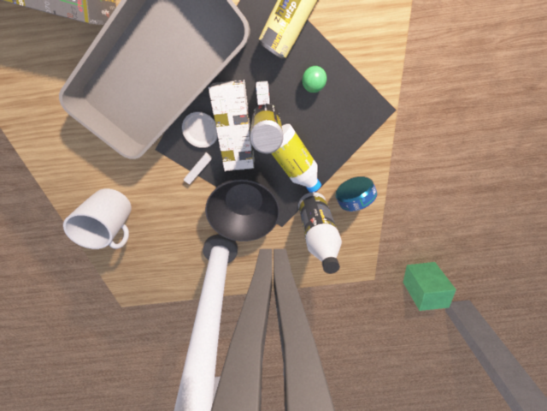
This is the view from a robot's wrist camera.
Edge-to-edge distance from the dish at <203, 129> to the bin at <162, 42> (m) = 0.010
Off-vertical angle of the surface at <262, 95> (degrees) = 90
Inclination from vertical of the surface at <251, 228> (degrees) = 35
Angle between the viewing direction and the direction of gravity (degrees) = 33
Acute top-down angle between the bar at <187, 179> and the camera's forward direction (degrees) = 47
